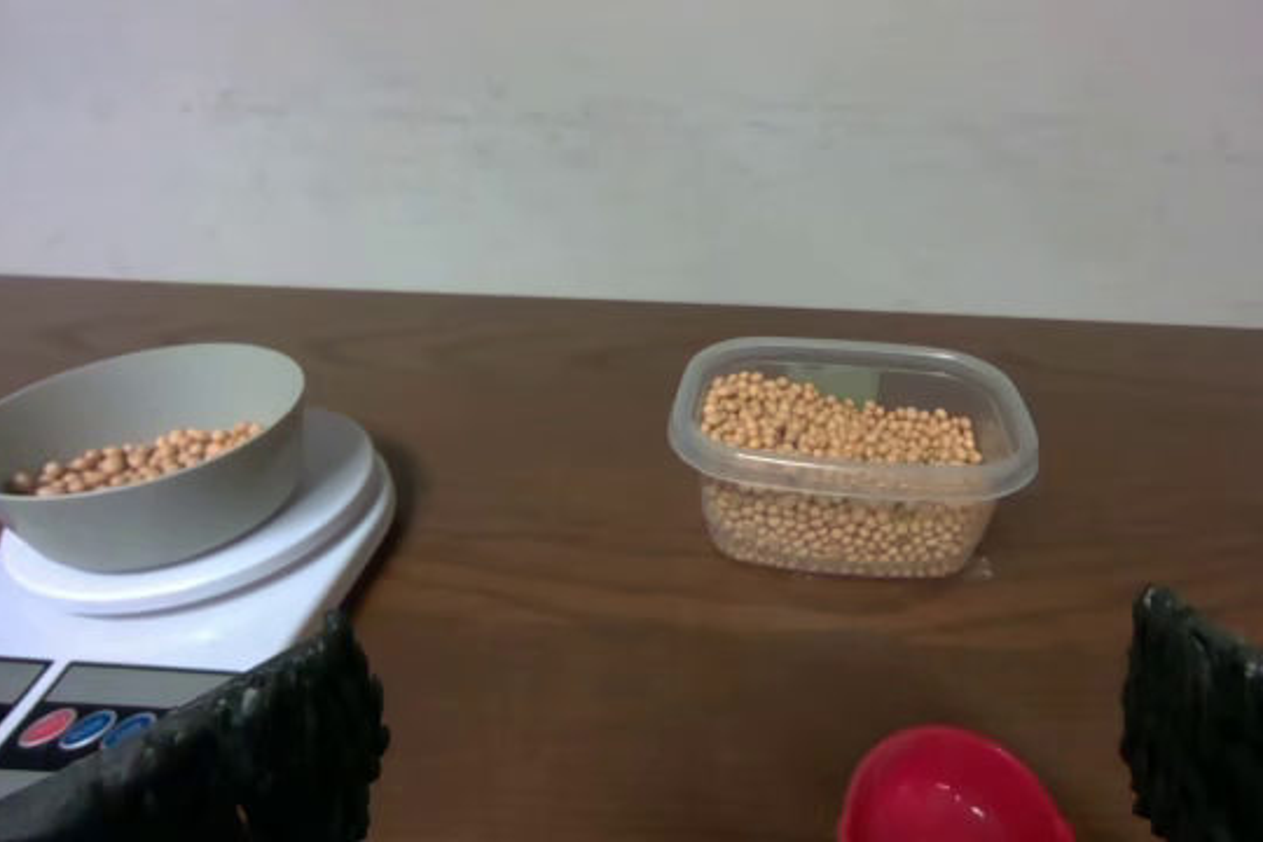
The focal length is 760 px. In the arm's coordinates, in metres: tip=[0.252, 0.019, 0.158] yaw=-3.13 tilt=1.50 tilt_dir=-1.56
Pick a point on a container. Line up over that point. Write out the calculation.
Container: at (810, 513)
Spot straight below the gripper: below the image
Error right in the image ≈ 0.034 m
Error up in the image ≈ 0.201 m
Image right, in the arm's axes = (cos(yaw), sin(yaw)) = (cos(-3.13), sin(-3.13)) = (-1.000, -0.012)
Image up, in the arm's axes = (-sin(yaw), cos(yaw)) = (0.012, -1.000)
Move = error right × image right + error up × image up = 0.034 × (-1.000, -0.012) + 0.201 × (0.012, -1.000) = (-0.032, -0.201) m
New position = tip + move = (0.252, 0.019) + (-0.032, -0.201) = (0.220, -0.182) m
Distance to move = √((-0.032)² + (-0.201)²) = 0.204 m
Lined up before moving (within 0.02 m)? 0.204 ≥ 0.02, so no
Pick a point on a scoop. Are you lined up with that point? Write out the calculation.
Scoop: at (943, 787)
Spot straight below the gripper: below the image
Error right in the image ≈ 0.070 m
Error up in the image ≈ 0.089 m
Image right, in the arm's axes = (cos(yaw), sin(yaw)) = (cos(-3.13), sin(-3.13)) = (-1.000, -0.012)
Image up, in the arm's axes = (-sin(yaw), cos(yaw)) = (0.012, -1.000)
Move = error right × image right + error up × image up = 0.070 × (-1.000, -0.012) + 0.089 × (0.012, -1.000) = (-0.069, -0.090) m
New position = tip + move = (0.252, 0.019) + (-0.069, -0.090) = (0.183, -0.071) m
Distance to move = √((-0.069)² + (-0.090)²) = 0.113 m
Lined up (within 0.02 m)? 0.113 ≥ 0.02, so no
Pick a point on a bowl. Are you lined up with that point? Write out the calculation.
Bowl: at (113, 529)
Spot straight below the gripper: below the image
Error right in the image ≈ -0.220 m
Error up in the image ≈ 0.148 m
Image right, in the arm's axes = (cos(yaw), sin(yaw)) = (cos(-3.13), sin(-3.13)) = (-1.000, -0.012)
Image up, in the arm's axes = (-sin(yaw), cos(yaw)) = (0.012, -1.000)
Move = error right × image right + error up × image up = -0.220 × (-1.000, -0.012) + 0.148 × (0.012, -1.000) = (0.222, -0.145) m
New position = tip + move = (0.252, 0.019) + (0.222, -0.145) = (0.474, -0.126) m
Distance to move = √(0.222² + (-0.145)²) = 0.265 m
Lined up (within 0.02 m)? 0.265 ≥ 0.02, so no
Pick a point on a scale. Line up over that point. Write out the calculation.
Scale: at (118, 644)
Spot straight below the gripper: below the image
Error right in the image ≈ -0.231 m
Error up in the image ≈ 0.140 m
Image right, in the arm's axes = (cos(yaw), sin(yaw)) = (cos(-3.13), sin(-3.13)) = (-1.000, -0.012)
Image up, in the arm's axes = (-sin(yaw), cos(yaw)) = (0.012, -1.000)
Move = error right × image right + error up × image up = -0.231 × (-1.000, -0.012) + 0.140 × (0.012, -1.000) = (0.233, -0.137) m
New position = tip + move = (0.252, 0.019) + (0.233, -0.137) = (0.485, -0.118) m
Distance to move = √(0.233² + (-0.137)²) = 0.270 m
Lined up before moving (within 0.02 m)? 0.270 ≥ 0.02, so no
